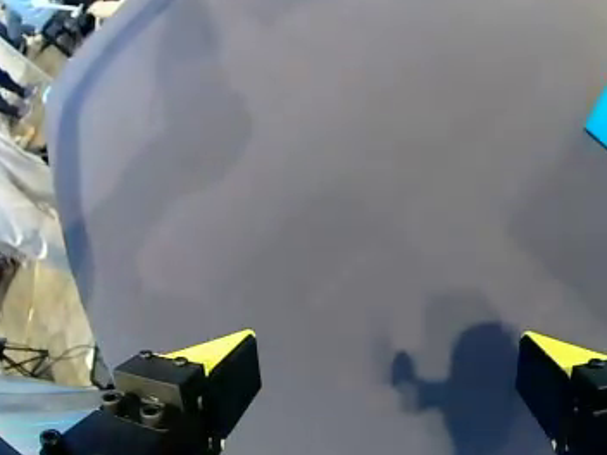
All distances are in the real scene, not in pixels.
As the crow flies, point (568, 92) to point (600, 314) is 9 in.
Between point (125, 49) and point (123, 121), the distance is 9 in.
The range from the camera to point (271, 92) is 17 in.
